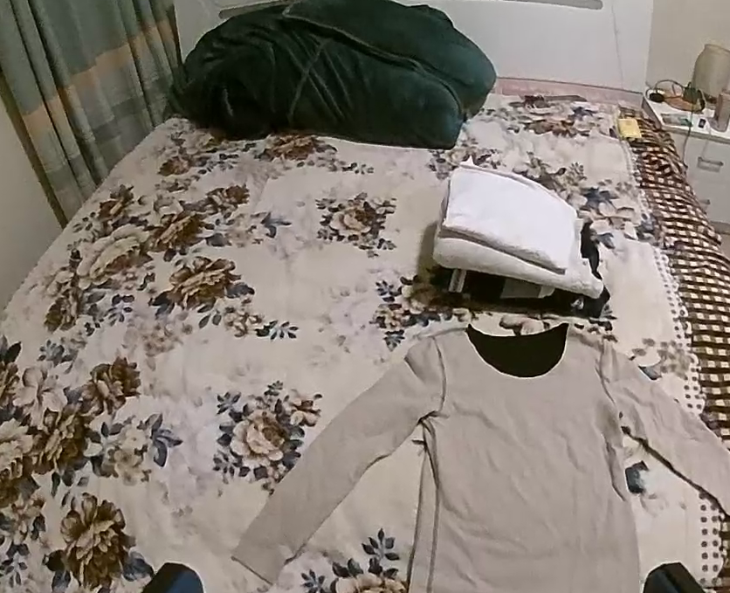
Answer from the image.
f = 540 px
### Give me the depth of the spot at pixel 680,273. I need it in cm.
100 cm

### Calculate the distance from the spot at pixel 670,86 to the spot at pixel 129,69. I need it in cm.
210 cm

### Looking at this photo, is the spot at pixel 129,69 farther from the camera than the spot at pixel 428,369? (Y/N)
Y

